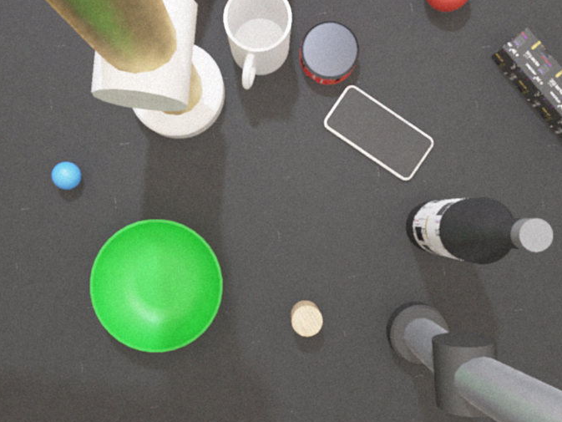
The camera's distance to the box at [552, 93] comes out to 71.6 cm.
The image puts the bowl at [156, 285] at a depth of 74.5 cm.
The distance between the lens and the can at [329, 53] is 71.9 cm.
